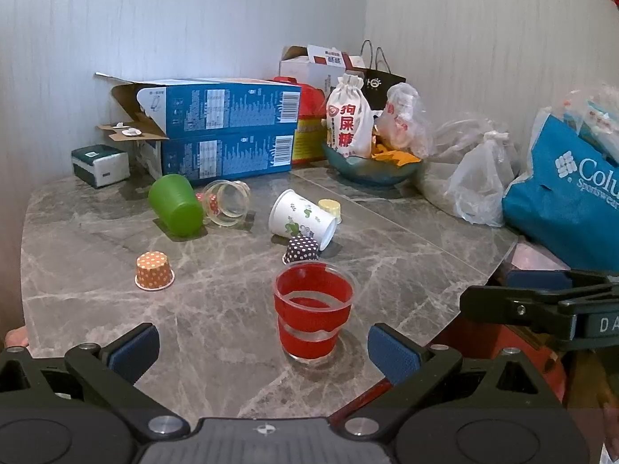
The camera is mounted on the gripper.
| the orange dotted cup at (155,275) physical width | 1.7 inches |
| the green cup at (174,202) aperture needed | 2.4 inches |
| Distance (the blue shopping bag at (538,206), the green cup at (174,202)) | 26.7 inches |
